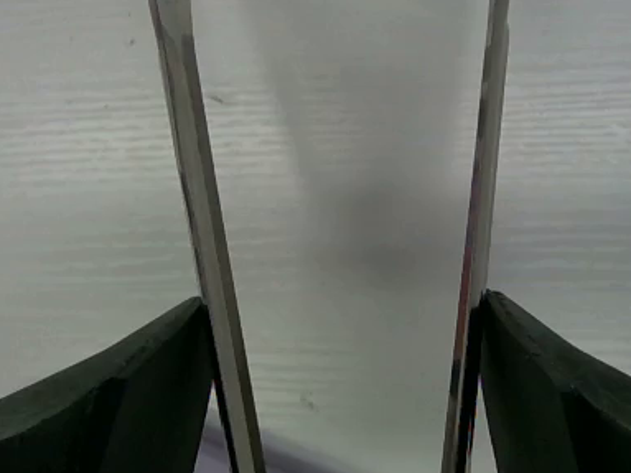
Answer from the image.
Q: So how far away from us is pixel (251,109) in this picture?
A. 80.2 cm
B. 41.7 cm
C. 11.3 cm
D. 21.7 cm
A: D.
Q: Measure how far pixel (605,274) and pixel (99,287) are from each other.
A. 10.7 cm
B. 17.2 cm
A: B.
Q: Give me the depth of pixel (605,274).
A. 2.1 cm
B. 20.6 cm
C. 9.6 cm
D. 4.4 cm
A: B.
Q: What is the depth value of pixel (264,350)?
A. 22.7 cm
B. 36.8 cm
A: A.
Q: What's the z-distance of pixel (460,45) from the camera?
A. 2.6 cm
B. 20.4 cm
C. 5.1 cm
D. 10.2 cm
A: B.
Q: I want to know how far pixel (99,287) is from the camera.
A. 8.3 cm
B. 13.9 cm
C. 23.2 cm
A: C.
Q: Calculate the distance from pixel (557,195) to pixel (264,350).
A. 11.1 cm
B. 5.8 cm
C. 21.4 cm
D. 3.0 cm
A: A.
